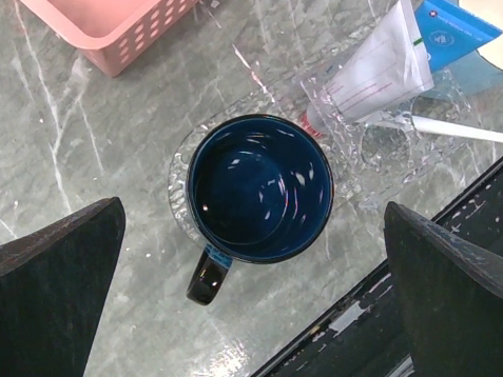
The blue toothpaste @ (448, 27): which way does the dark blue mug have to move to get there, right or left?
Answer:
Right
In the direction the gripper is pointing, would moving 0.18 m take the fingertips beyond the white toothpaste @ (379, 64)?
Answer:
Yes
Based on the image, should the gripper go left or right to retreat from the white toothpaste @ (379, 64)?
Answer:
Left
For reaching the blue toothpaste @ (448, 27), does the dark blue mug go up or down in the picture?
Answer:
Up
